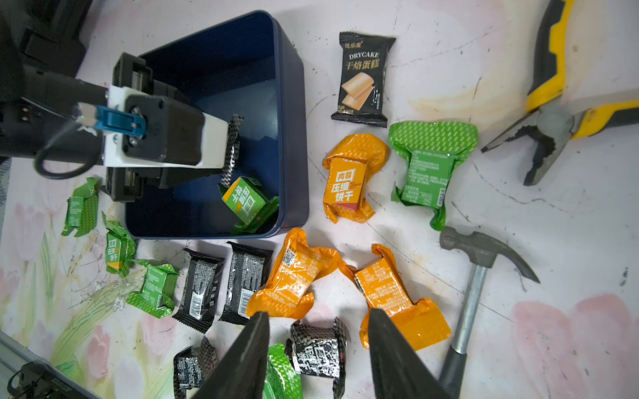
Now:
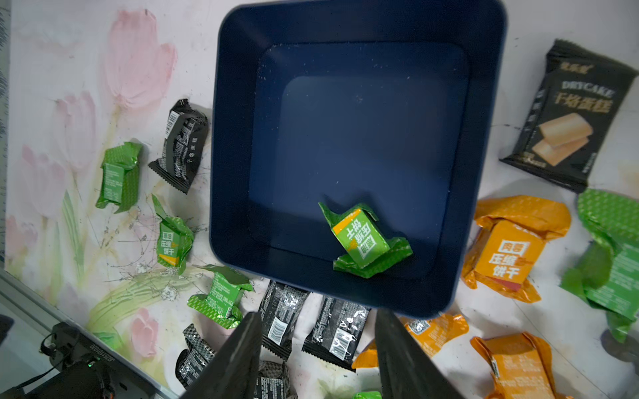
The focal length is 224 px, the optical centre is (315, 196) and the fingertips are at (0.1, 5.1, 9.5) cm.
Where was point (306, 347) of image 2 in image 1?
[223, 318]
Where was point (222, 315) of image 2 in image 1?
[154, 305]
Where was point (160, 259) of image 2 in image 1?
[108, 267]
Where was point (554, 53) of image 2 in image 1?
[341, 40]
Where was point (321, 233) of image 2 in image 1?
[225, 211]
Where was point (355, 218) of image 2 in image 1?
[237, 184]
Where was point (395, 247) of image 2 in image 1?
[271, 201]
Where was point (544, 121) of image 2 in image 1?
[345, 82]
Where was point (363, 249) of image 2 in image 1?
[246, 208]
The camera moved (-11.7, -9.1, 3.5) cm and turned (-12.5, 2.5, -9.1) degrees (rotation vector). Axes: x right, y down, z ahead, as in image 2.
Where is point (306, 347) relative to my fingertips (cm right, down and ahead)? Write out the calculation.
Same point in image 1: (223, 318)
Lens distortion: small
With the camera's turn undone = (223, 318) rotated by (12.5, -2.5, 9.1) degrees = (206, 247)
Parallax in x = 206 − 306 = -100 px
Pixels from centre = 206 − 315 = -109 px
Depth = (focal length × move right − pixels from centre × move ahead) ÷ parallax = (224 × (-11.7) − (-109) × 3.5) ÷ (-100) = (-2620.8 − (-381.5)) ÷ (-100) = -2239.3 ÷ (-100) = 22.4 cm
Right of the camera ≈ -0.9 cm
Down from the camera ≈ 14.2 cm
Offset = (right, down, depth) − fingertips = (-0.9, 14.2, 22.4) − (0.1, 5.1, 9.5) = (-1.0, 9.1, 12.9) cm
If I closed now, would that point be between the fingertips? no
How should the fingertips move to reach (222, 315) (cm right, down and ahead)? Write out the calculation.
Same point in image 1: (154, 305)
Lens distortion: small
With the camera's turn undone = (154, 305) rotated by (12.5, -2.5, 9.1) degrees = (139, 226)
Parallax in y = 226 − 315 = -89 px
Pixels from centre = 226 − 196 = 30 px
Depth = (focal length × move down − pixels from centre × move ahead) ÷ parallax = (224 × (-9.1) − 30 × 3.5) ÷ (-89) = (-2038.4 − 105) ÷ (-89) = -2143.4 ÷ (-89) = 24.1 cm
Right of the camera ≈ -10.0 cm
Down from the camera ≈ 11.9 cm
Offset = (right, down, depth) − fingertips = (-10.0, 11.9, 24.1) − (0.1, 5.1, 9.5) = (-10.1, 6.8, 14.6) cm
If I closed now, would that point be between the fingertips? no
